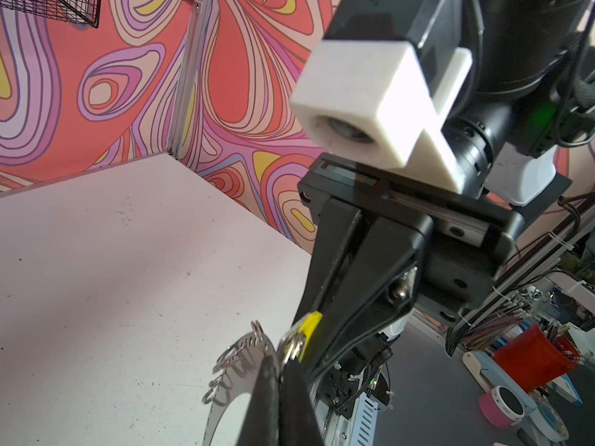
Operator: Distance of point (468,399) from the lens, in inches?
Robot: Roughly 27.4 inches.
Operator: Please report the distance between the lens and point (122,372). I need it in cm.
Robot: Point (122,372) sits about 41.6 centimeters away.
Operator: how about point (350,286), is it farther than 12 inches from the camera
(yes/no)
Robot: no
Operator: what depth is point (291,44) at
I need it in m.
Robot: Approximately 0.712 meters.
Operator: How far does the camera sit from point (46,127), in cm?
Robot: Roughly 57.9 centimeters from the viewpoint.
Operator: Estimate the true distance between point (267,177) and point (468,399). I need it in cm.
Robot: 73.2 centimeters
